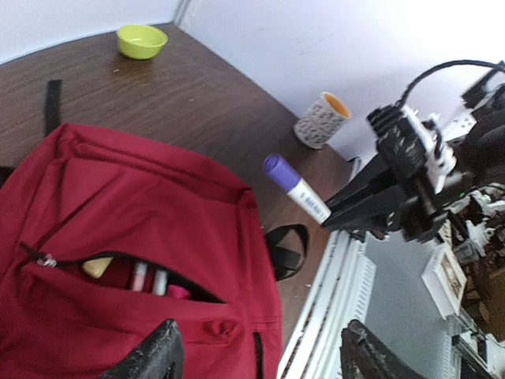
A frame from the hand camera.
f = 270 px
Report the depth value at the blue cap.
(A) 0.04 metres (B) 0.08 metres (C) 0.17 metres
(C)

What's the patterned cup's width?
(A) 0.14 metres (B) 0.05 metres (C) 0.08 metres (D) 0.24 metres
(C)

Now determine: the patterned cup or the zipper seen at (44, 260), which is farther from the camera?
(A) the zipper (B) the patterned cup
(B)

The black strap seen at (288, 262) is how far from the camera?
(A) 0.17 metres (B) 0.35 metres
(B)

